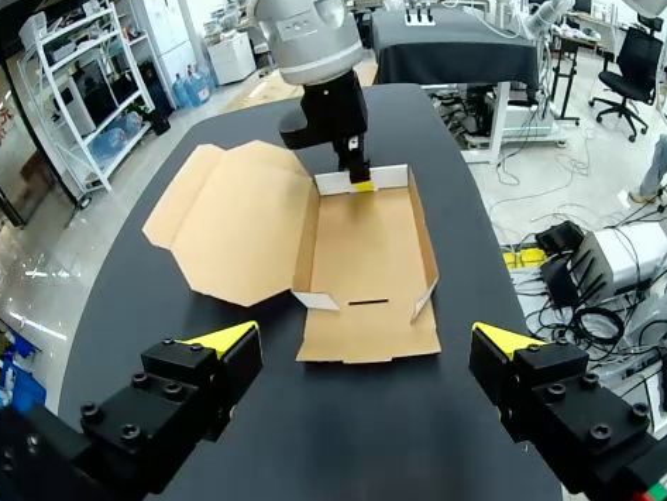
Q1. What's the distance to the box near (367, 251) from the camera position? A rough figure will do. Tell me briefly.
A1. That's 0.37 m.

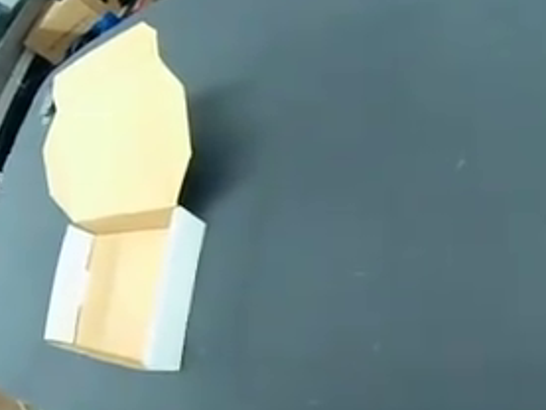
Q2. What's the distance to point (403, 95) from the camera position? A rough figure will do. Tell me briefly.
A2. That's 0.34 m.

